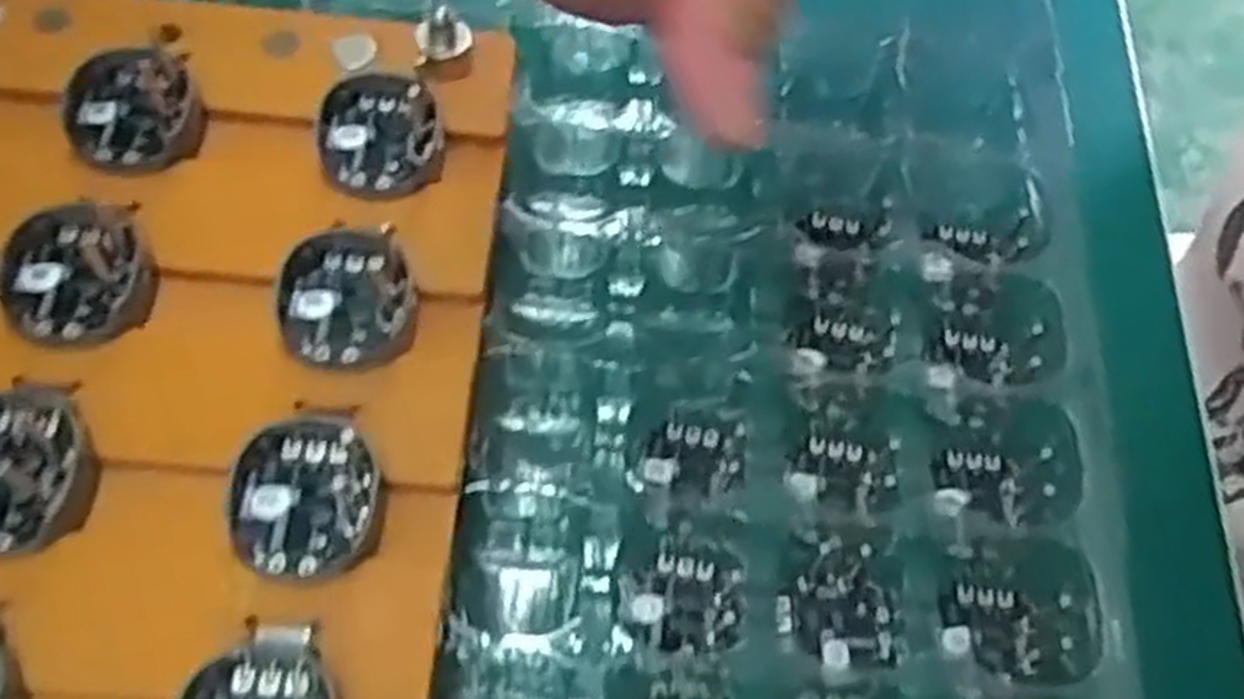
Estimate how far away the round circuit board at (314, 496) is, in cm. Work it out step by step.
Opposite edges: (304, 412), (304, 580)
Actual span ≈ 3.0 cm
Apparent span = 580 - 412 = 168 px
Focal length ≈ 1140 px
Depth = focal length · actual span / apparent span = 1140 · 3.0 / 168 = 20.4 cm
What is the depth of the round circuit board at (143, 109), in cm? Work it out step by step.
Opposite edges: (61, 112), (206, 112)
Actual span ≈ 3.0 cm
Apparent span = 206 - 61 = 145 px
Depth = focal length · actual span / apparent span = 1140 · 3.0 / 145 = 23.6 cm
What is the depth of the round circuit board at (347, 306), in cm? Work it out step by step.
Opposite edges: (347, 226), (347, 370)
Actual span ≈ 2.8 cm
Apparent span = 370 - 226 = 144 px
Depth = focal length · actual span / apparent span = 1140 · 2.8 / 144 = 22.2 cm
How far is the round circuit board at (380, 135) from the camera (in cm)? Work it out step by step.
Opposite edges: (315, 135), (445, 135)
Actual span ≈ 2.7 cm
Apparent span = 445 - 315 = 130 px
Depth = focal length · actual span / apparent span = 1140 · 2.7 / 130 = 23.7 cm
